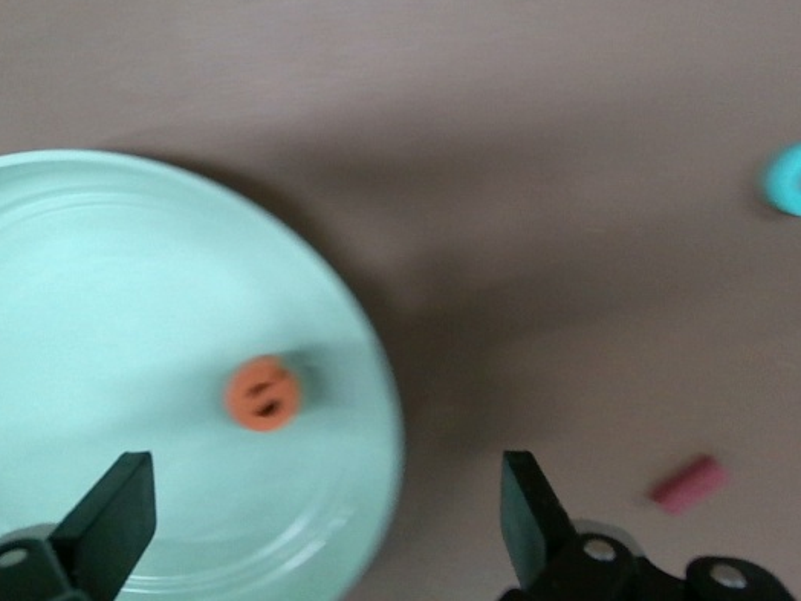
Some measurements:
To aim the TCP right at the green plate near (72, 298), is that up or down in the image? up
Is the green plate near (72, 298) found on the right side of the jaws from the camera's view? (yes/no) no
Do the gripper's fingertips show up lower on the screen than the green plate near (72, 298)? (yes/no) yes
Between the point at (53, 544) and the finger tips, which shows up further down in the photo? the point at (53, 544)
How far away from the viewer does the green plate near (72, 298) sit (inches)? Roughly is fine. approximately 8 inches
